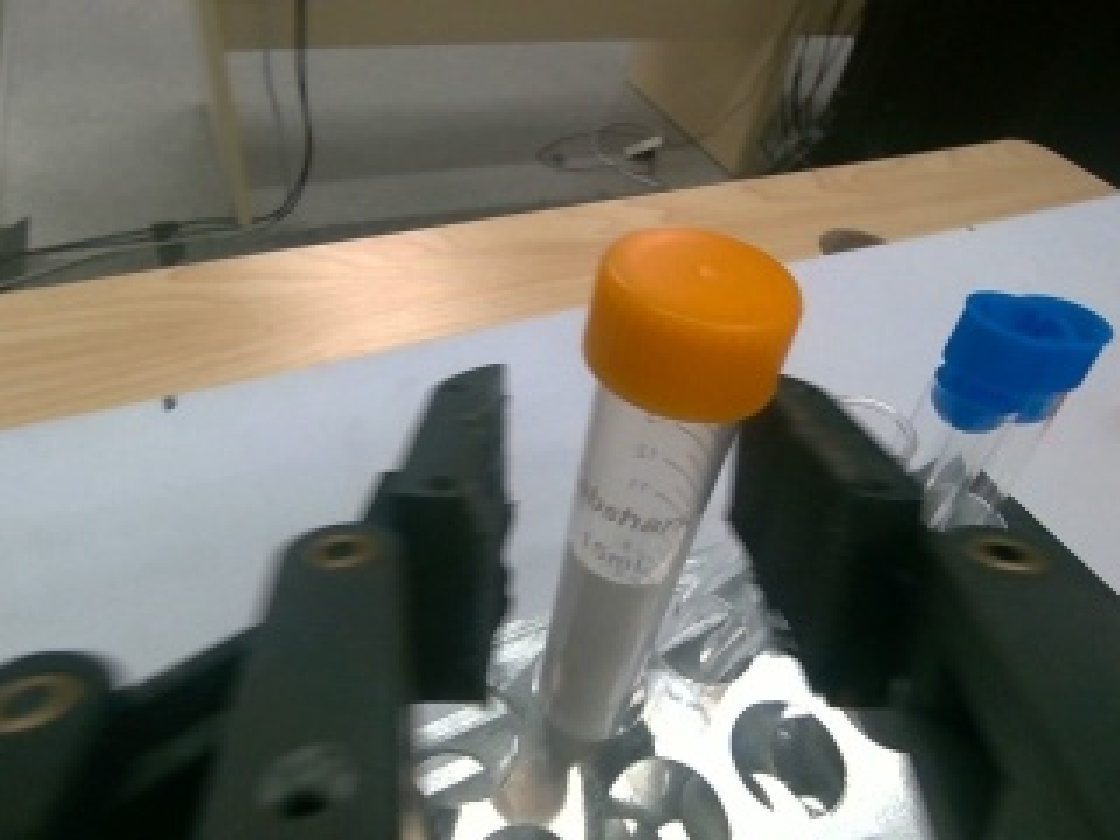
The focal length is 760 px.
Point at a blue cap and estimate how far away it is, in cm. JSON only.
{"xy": [1027, 341], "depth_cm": 11.9}
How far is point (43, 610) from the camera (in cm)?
19.7
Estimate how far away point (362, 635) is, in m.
0.06
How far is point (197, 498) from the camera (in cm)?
22.8
